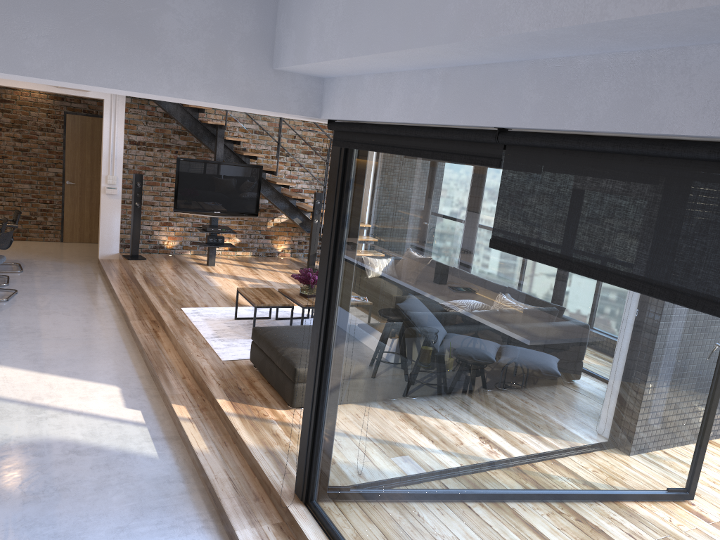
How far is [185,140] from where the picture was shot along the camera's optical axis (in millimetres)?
9239

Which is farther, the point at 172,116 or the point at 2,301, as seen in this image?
the point at 172,116

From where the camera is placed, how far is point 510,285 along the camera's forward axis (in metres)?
2.04

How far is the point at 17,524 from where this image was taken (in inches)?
129

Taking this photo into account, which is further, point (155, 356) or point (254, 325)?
point (254, 325)

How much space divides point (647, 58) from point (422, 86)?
92 centimetres

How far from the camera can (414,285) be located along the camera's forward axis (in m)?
2.54

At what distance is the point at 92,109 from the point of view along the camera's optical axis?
10.1 metres

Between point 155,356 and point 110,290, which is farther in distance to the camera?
point 110,290

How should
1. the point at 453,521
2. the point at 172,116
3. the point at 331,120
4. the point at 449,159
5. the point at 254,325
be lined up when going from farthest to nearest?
the point at 172,116 → the point at 254,325 → the point at 331,120 → the point at 453,521 → the point at 449,159

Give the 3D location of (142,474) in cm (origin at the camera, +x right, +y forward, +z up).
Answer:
(-135, 388, -122)

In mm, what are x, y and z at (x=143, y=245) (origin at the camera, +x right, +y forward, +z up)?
(-3231, 9318, 506)

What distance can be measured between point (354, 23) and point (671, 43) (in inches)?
43.2

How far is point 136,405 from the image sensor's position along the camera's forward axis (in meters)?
4.81

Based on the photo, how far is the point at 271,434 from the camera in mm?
4180

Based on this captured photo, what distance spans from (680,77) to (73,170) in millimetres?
10468

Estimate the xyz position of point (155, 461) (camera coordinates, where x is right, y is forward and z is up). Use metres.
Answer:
(-1.33, 4.05, -1.18)

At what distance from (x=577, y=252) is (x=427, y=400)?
1006 mm

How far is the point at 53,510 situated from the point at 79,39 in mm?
2496

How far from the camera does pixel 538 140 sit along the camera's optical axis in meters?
1.74

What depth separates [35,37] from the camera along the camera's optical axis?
2.35 metres

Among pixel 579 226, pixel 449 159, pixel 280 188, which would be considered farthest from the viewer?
pixel 280 188

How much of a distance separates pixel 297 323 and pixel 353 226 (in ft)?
12.7
